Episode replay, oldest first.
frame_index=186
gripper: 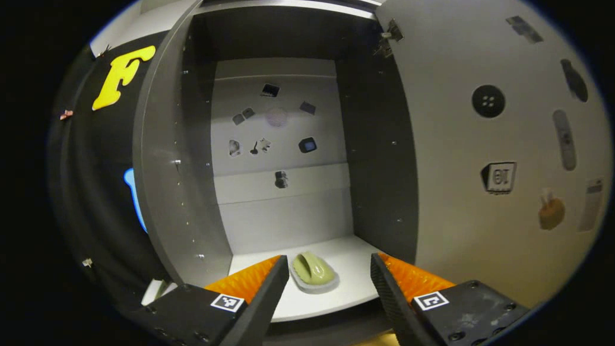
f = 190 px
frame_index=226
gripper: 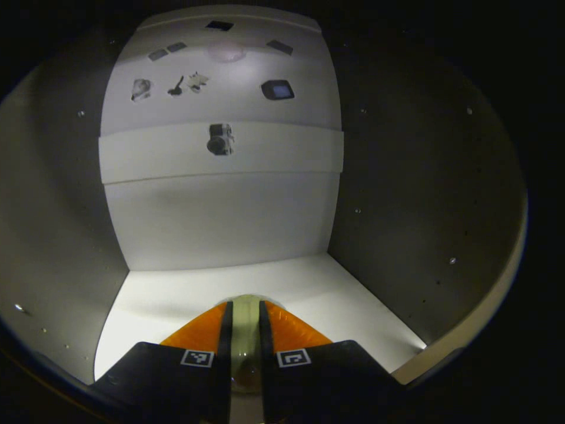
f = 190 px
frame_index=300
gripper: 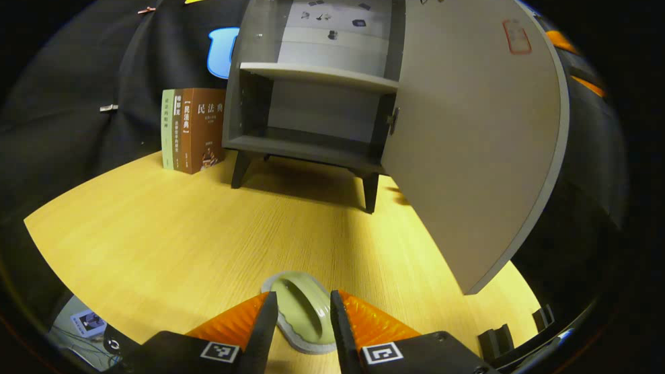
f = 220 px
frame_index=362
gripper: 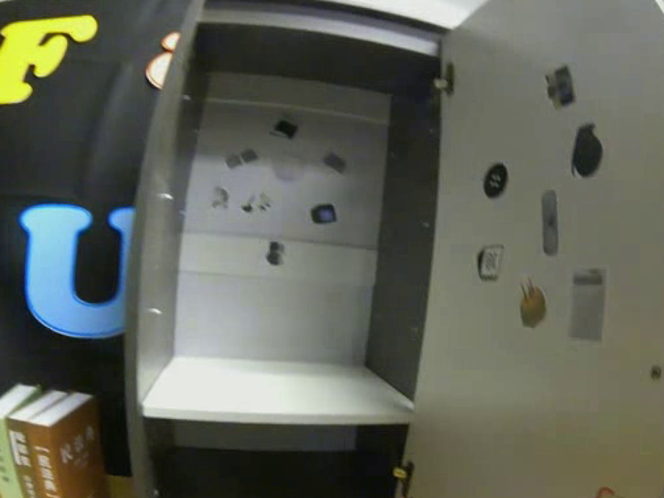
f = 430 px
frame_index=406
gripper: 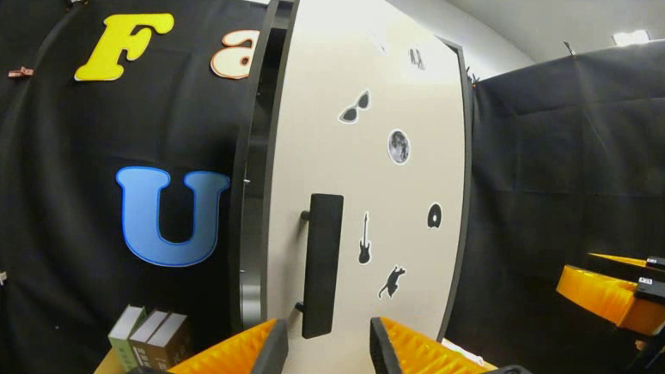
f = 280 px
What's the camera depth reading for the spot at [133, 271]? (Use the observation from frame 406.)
~601 mm
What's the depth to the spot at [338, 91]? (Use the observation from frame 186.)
~509 mm
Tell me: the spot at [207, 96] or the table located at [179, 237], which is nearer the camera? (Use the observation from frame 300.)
the table located at [179, 237]
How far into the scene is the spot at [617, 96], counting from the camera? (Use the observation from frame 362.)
~254 mm
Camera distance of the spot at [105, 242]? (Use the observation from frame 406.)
~570 mm
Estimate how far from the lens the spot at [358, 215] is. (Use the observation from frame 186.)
~490 mm
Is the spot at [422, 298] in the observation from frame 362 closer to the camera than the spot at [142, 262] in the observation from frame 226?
no
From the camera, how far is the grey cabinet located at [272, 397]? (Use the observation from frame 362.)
~503 mm
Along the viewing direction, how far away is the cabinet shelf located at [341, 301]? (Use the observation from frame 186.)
~237 mm
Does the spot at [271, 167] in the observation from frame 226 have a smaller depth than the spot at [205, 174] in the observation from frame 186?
yes
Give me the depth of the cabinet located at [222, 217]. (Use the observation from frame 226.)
~248 mm
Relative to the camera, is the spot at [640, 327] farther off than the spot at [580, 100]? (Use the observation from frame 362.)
no
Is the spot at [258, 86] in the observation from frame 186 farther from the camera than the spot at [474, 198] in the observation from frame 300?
yes
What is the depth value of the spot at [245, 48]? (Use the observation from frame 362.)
~601 mm
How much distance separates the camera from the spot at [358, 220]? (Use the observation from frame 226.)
~276 mm
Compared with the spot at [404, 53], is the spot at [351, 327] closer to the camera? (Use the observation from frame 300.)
yes
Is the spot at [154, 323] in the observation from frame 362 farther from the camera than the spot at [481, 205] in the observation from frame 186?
yes
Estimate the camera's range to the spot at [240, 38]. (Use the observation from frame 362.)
~563 mm
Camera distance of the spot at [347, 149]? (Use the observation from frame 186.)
~512 mm
